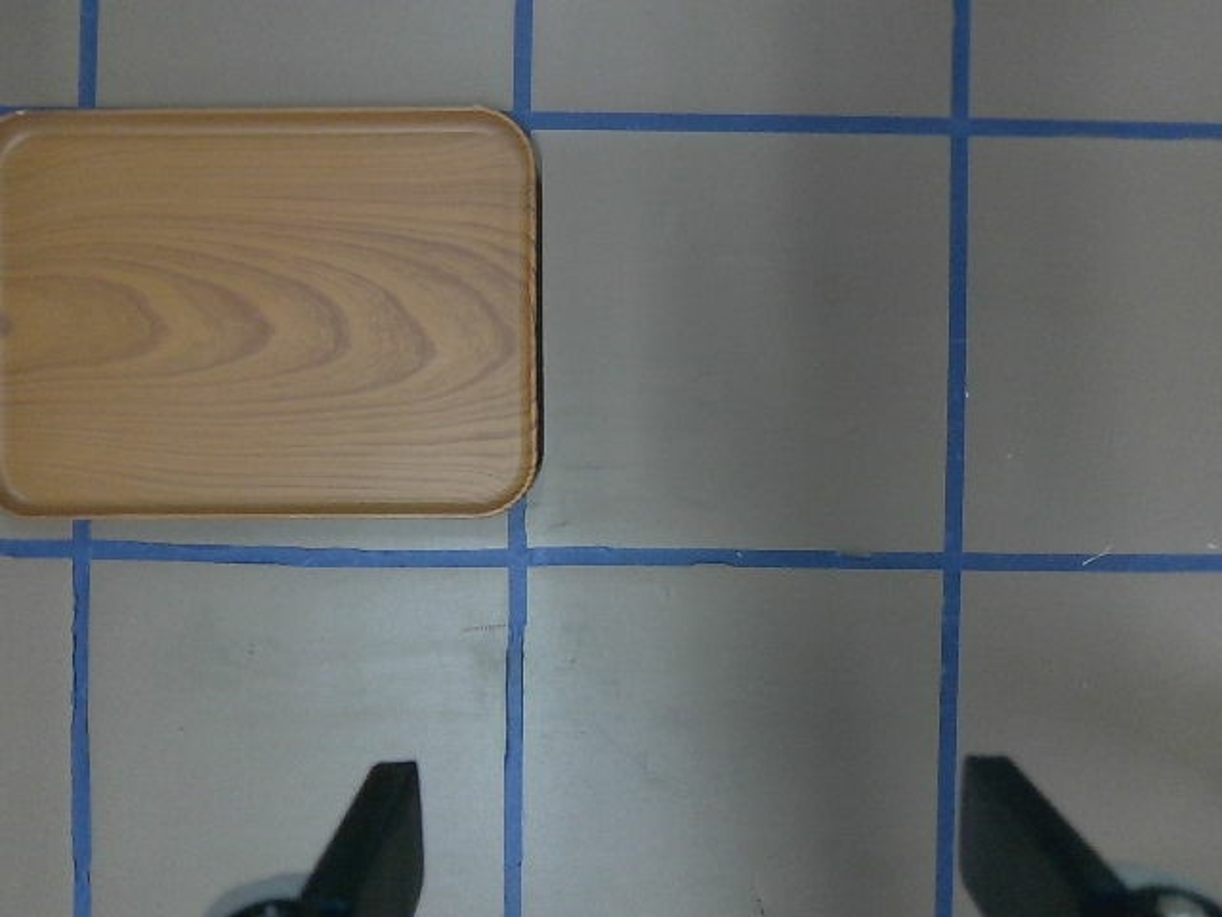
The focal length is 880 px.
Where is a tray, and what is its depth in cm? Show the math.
Position in the image: (270, 310)
Edges: (269, 111), (269, 512)
Size in pixels = 512 − 111 = 401 px
Physical size ≈ 22.2 cm
Distance from the camera = focal length × physical size ÷ size in pixels = 880 × 22.2 ÷ 401 = 48.7 cm
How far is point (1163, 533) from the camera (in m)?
0.49
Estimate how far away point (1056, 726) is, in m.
0.50
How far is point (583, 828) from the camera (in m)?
0.50
